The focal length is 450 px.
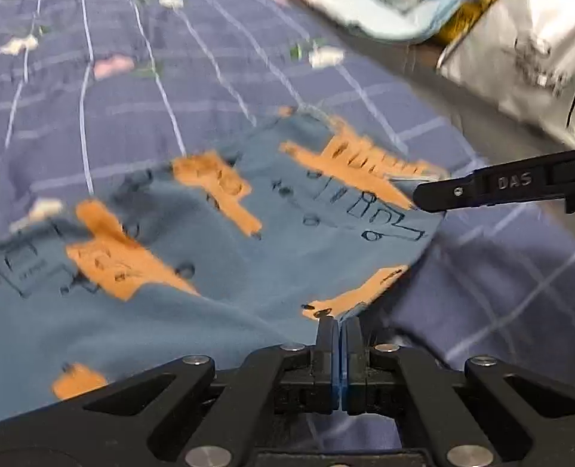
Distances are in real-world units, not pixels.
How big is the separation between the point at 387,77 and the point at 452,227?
0.222 m

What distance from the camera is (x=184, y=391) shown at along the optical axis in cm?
8.4

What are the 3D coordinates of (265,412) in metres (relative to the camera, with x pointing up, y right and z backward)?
(-0.034, -0.005, -0.081)

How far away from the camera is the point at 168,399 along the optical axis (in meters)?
0.080

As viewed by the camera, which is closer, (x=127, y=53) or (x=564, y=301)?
(x=564, y=301)

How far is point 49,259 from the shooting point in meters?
0.197

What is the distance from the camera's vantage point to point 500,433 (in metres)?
0.070

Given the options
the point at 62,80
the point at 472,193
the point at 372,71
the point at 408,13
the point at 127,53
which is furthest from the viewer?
the point at 408,13

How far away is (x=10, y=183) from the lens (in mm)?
237

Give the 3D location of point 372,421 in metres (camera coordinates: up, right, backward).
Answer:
(-0.080, 0.034, -0.175)

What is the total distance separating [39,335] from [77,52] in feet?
1.013

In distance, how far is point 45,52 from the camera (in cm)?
36.8

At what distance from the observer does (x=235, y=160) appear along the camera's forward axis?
0.293 metres

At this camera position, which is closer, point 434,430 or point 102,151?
point 434,430

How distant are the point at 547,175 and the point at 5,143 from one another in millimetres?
332

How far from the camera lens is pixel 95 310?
182 millimetres

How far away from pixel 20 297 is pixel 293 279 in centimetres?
13.7

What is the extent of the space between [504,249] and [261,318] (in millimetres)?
193

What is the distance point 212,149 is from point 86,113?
0.328ft

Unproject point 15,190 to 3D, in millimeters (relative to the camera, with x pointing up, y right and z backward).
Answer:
(24, -165, -232)

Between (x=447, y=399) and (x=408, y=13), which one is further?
(x=408, y=13)

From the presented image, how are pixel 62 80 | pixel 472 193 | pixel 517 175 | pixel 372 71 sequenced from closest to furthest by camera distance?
pixel 517 175 < pixel 472 193 < pixel 62 80 < pixel 372 71

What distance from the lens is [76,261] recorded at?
0.200 meters
